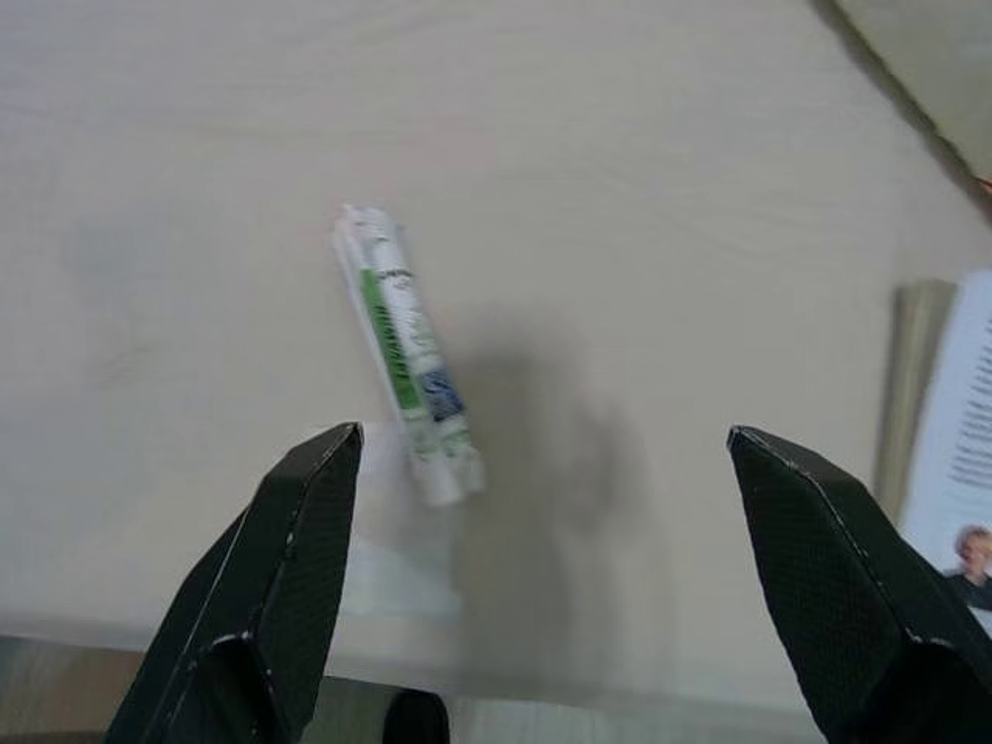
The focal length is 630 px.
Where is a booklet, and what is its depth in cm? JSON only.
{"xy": [954, 467], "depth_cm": 25.2}
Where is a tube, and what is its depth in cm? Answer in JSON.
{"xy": [406, 352], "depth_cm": 26.9}
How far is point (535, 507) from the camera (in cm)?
26.3
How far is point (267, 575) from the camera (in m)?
0.070
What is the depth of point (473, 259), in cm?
29.5
